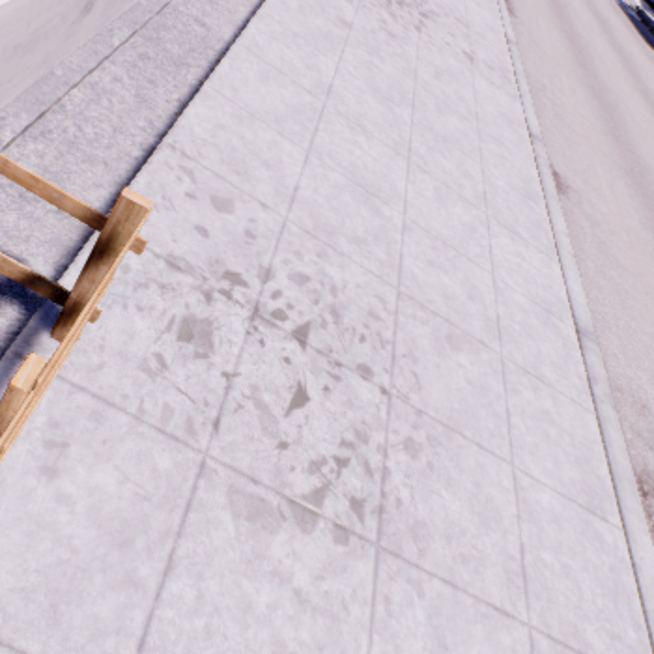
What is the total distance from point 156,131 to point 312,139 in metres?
1.88

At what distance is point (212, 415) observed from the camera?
366cm

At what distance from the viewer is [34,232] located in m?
3.77

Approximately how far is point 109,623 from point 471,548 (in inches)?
102

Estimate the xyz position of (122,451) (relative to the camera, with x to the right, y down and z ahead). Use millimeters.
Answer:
(-1127, 674, 3177)

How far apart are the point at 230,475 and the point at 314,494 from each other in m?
0.59

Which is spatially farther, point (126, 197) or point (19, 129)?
point (19, 129)

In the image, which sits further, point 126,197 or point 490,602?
point 490,602

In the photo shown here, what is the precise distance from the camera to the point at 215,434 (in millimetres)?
3600

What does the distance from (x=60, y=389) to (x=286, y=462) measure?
146 centimetres

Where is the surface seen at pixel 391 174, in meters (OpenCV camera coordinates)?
(0.70, -1.77, 6.96)

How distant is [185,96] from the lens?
5709 millimetres

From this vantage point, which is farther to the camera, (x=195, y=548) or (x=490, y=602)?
(x=490, y=602)

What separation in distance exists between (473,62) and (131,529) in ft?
37.2

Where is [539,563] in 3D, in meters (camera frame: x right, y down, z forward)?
(1.50, 1.71, 4.69)

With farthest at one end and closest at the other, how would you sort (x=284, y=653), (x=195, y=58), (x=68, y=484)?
(x=195, y=58) → (x=284, y=653) → (x=68, y=484)

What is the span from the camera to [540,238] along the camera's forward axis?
8.40 meters

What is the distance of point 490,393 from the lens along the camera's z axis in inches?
220

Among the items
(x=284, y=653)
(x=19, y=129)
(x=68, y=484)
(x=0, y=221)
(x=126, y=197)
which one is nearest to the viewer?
(x=126, y=197)

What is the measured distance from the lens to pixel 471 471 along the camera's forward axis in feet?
15.8

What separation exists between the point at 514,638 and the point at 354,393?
1849mm

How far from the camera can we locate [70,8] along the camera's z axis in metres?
4.27

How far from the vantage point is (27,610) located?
2.52 metres
